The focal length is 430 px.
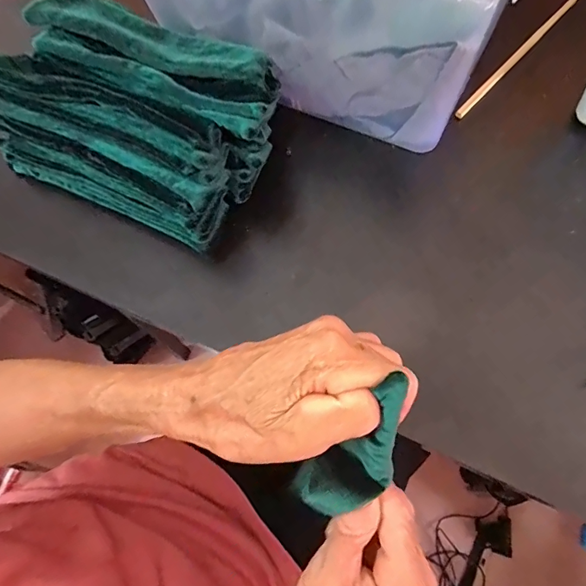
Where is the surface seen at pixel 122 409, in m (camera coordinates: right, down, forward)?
(-0.084, 0.060, 0.224)

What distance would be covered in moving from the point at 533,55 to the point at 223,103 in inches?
11.74

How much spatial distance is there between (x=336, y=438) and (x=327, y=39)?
0.896 ft

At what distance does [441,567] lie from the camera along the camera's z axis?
844 millimetres

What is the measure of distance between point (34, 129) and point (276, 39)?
0.19m

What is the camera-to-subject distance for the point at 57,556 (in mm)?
270

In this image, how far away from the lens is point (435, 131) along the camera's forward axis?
348mm

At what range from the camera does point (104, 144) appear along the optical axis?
1.058ft

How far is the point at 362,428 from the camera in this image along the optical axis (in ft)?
0.61

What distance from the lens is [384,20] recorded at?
31.9 centimetres

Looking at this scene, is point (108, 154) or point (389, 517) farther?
point (108, 154)

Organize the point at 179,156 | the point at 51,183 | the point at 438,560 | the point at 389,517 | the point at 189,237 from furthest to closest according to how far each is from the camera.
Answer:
the point at 438,560, the point at 51,183, the point at 189,237, the point at 179,156, the point at 389,517

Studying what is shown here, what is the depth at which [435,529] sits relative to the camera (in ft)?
2.90

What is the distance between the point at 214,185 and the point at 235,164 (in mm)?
36

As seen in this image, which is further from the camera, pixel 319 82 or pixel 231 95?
pixel 319 82

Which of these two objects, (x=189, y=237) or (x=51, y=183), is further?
(x=51, y=183)

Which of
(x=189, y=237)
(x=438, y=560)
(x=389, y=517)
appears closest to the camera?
(x=389, y=517)

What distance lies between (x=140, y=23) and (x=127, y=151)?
0.368 ft

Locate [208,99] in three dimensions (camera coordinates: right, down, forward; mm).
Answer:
(-56, -131, 321)

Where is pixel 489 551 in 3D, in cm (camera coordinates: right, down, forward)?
(42.8, 56.5, 85.5)

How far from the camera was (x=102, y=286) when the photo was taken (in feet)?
1.35

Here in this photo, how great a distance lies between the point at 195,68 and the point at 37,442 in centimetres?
26.2

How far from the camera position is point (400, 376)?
0.18 meters
